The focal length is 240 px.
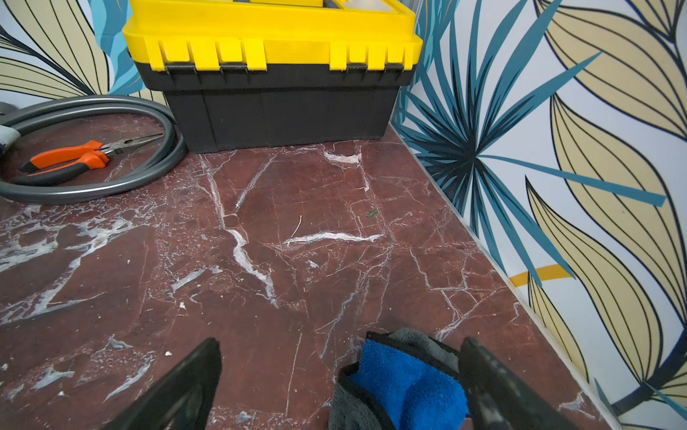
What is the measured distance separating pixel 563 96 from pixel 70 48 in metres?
0.658

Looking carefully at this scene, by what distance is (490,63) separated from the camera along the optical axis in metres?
0.331

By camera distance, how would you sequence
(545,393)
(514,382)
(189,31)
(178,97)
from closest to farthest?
1. (514,382)
2. (545,393)
3. (189,31)
4. (178,97)

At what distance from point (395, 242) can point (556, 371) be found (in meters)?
0.199

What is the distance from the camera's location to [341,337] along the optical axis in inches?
9.57

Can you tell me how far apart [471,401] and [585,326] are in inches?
12.41

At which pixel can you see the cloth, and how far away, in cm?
[405, 384], 19.0 cm

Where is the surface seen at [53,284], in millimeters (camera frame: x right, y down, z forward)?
(-284, 68, 241)

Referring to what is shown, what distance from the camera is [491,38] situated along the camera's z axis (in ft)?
1.066

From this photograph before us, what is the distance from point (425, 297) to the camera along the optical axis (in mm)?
278

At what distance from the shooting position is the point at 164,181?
33.6 cm

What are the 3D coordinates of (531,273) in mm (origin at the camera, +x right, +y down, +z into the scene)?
(264, 78, 329)

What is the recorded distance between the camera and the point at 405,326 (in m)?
0.257

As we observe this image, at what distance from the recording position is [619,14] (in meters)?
0.212

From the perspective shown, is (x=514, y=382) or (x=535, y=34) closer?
(x=514, y=382)

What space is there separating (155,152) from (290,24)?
267 mm

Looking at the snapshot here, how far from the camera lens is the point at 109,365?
20.8 centimetres

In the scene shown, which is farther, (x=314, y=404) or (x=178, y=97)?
(x=178, y=97)
